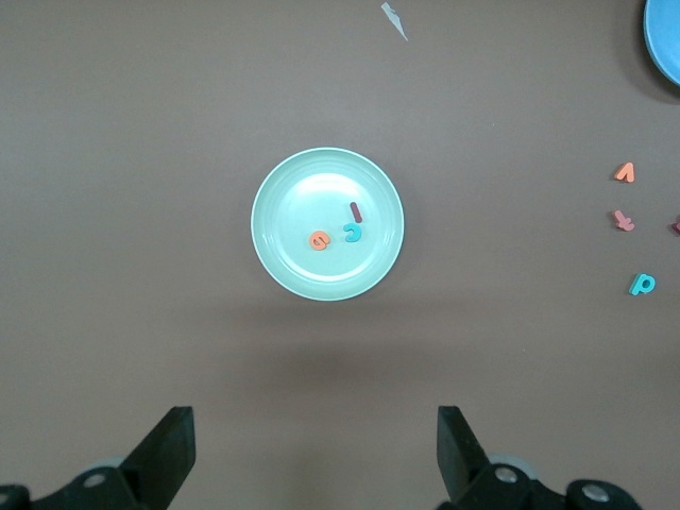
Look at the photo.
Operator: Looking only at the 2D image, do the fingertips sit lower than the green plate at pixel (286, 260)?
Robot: yes
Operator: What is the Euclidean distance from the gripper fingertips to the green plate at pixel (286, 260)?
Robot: 0.391 m
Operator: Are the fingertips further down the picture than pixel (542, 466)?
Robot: no
